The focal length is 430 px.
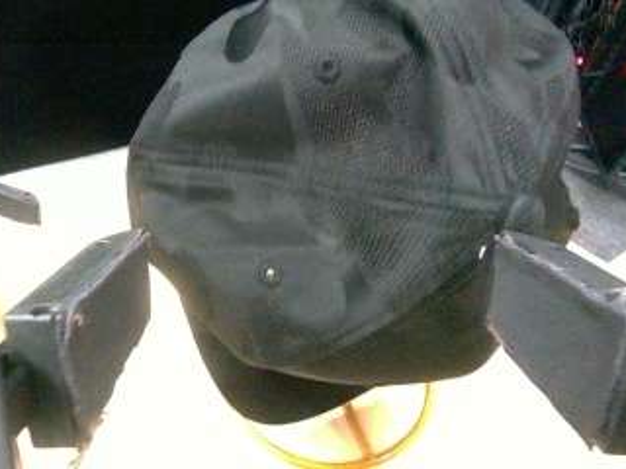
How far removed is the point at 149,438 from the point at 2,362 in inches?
9.52

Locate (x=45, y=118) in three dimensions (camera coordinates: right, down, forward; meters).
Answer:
(-0.672, -0.294, 1.008)

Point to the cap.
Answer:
[351,176]

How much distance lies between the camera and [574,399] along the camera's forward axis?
7.6cm

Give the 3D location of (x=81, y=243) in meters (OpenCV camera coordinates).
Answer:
(-0.219, 0.008, 0.383)

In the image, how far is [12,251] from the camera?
36.7 centimetres

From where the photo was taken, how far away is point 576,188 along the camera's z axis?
1661mm

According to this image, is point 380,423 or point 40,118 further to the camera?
point 40,118

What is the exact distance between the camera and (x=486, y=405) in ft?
1.023

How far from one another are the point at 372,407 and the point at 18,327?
0.905 ft

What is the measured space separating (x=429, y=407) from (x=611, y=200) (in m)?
1.665

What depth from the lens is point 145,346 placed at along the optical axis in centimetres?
31.2

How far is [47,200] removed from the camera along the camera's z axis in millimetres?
422

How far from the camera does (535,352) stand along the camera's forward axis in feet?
0.280

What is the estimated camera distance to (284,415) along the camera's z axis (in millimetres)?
258

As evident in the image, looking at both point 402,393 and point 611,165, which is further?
point 611,165

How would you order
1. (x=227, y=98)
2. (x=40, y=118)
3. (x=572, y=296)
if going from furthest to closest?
(x=40, y=118) > (x=227, y=98) > (x=572, y=296)

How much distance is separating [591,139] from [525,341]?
198.8 centimetres
